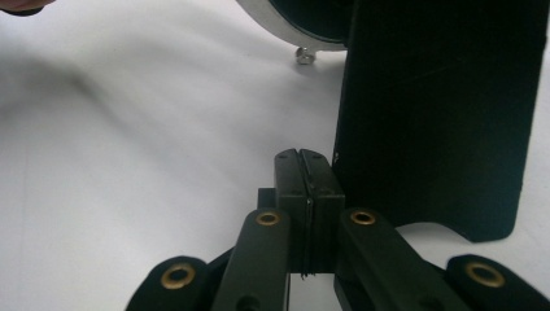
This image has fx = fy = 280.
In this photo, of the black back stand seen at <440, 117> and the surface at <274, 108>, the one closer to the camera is the black back stand seen at <440, 117>.
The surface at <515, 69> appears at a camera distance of 3.2 inches.
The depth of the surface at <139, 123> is 6.2 inches.
